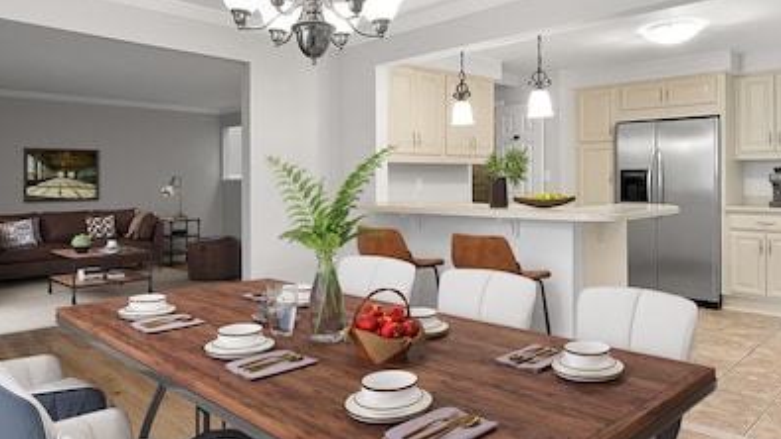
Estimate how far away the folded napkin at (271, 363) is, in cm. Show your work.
Edge pixels: (225, 368), (317, 359)
True span ≈ 24.9 cm
Span in the image = √((317 - 225)² + (368 - 359)²) = 92 px
Focal length ≈ 620 px
Distance from the camera = focal length × true span / span in the image = 620 × 24.9 / 92 = 167.8 cm
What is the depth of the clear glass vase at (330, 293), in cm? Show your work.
Edge pixels: (326, 254), (328, 343)
True span ≈ 28.3 cm
Span in the image = √((328 - 326)² + (343 - 254)²) = 89 px
Distance from the camera = focal length × true span / span in the image = 620 × 28.3 / 89 = 197.1 cm
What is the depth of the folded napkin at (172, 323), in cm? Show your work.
Edge pixels: (134, 329), (198, 317)
True span ≈ 22.7 cm
Span in the image = √((198 - 134)² + (329 - 317)²) = 65 px
Distance from the camera = focal length × true span / span in the image = 620 × 22.7 / 65 = 216.5 cm
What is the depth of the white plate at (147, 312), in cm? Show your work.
Edge pixels: (118, 312), (175, 309)
True span ≈ 21.4 cm
Span in the image = √((175 - 118)² + (312 - 309)²) = 57 px
Distance from the camera = focal length × true span / span in the image = 620 × 21.4 / 57 = 232.8 cm
